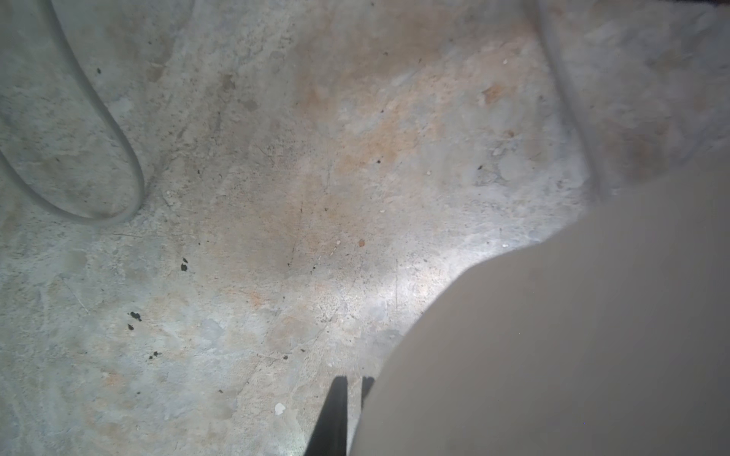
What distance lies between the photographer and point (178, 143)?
0.415 ft

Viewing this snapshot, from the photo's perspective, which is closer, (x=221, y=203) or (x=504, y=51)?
(x=504, y=51)

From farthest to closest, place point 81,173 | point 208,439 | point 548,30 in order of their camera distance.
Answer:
1. point 208,439
2. point 81,173
3. point 548,30

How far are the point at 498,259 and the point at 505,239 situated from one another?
10mm

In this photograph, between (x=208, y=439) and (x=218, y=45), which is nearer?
(x=218, y=45)

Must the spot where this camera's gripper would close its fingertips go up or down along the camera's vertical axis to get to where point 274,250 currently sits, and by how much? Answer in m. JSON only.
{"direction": "up", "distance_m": 0.047}

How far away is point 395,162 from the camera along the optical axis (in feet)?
0.408

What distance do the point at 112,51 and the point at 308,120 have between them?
0.094m

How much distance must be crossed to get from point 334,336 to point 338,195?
7.7cm

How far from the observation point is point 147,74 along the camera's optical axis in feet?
0.392

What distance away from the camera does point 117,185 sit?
13.3 centimetres

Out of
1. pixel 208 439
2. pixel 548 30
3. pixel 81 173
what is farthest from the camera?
pixel 208 439

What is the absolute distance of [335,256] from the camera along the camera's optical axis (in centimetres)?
13.8

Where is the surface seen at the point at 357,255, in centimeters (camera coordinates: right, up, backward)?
(0.3, -0.7, -13.7)

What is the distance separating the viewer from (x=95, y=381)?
16.8 cm

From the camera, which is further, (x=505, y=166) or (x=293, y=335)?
(x=293, y=335)

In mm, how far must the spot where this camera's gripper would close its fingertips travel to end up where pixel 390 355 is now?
59

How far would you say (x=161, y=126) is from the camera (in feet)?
0.410

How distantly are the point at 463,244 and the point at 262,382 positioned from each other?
0.470 feet

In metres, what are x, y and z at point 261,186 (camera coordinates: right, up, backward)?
(-0.046, 0.027, -0.130)

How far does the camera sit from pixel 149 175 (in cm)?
13.1

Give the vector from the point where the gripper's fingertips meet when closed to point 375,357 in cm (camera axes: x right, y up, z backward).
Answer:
(1.5, -1.3, -5.9)

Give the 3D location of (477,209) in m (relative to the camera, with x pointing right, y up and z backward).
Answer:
(0.063, 0.015, -0.128)

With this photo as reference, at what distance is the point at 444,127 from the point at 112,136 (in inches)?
6.40

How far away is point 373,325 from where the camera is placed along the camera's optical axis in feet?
0.484

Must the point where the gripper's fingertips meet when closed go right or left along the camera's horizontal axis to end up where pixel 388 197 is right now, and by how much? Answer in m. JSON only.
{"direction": "right", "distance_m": 0.019}

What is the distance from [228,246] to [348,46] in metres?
0.109
